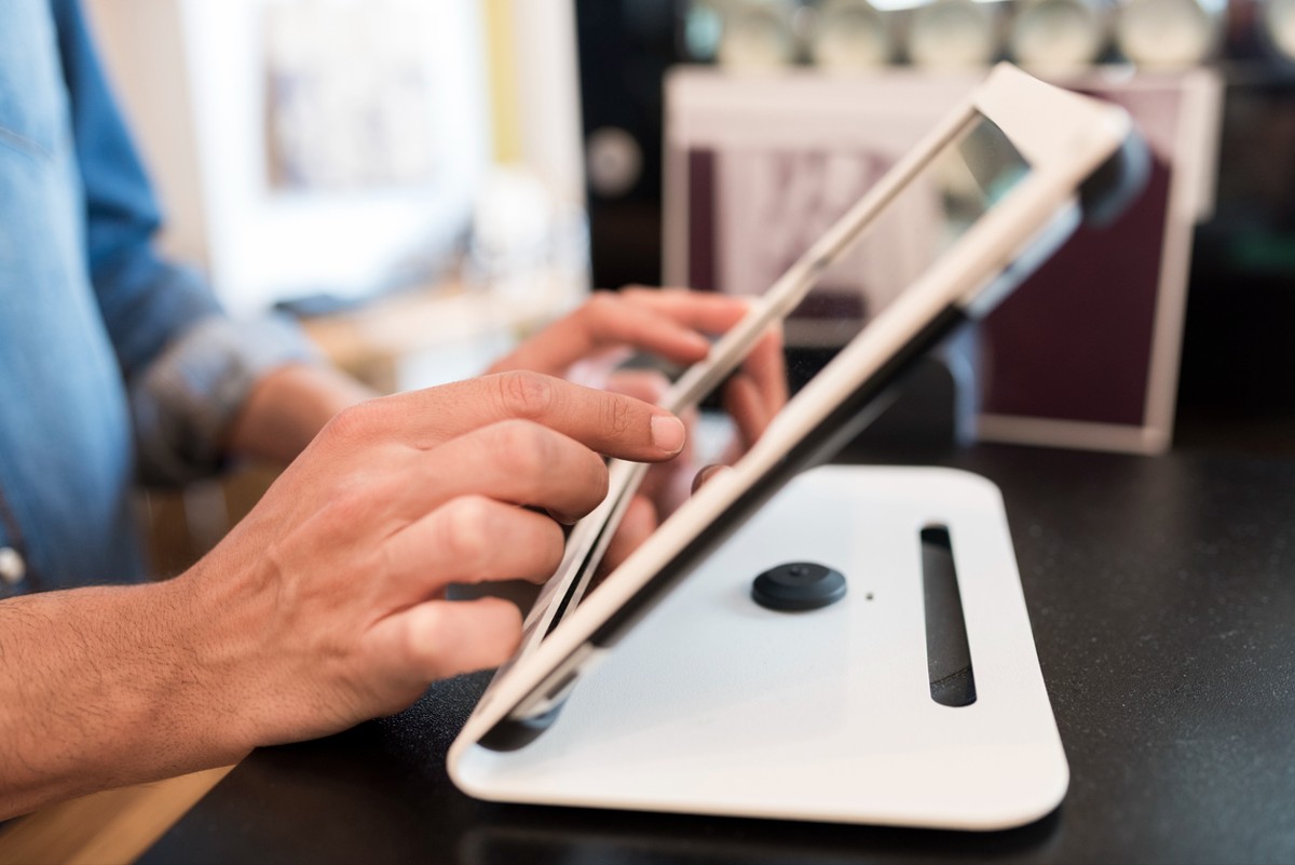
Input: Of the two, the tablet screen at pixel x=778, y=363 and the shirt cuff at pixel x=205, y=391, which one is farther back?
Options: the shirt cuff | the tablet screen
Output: the shirt cuff
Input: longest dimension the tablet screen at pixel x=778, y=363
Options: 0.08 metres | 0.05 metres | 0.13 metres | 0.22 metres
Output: 0.22 metres
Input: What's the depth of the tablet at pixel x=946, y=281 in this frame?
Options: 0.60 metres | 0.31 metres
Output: 0.31 metres
